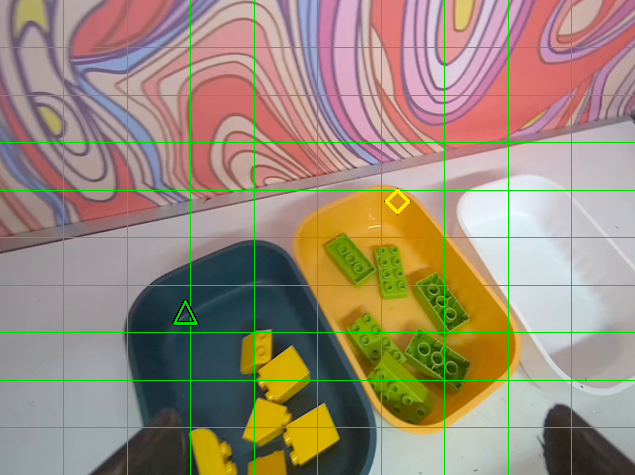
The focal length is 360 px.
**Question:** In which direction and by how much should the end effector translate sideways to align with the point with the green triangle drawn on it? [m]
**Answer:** 0.186 meters left

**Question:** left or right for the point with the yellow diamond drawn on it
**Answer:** right

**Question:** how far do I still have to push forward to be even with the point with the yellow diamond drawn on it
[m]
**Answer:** 0.357 meters

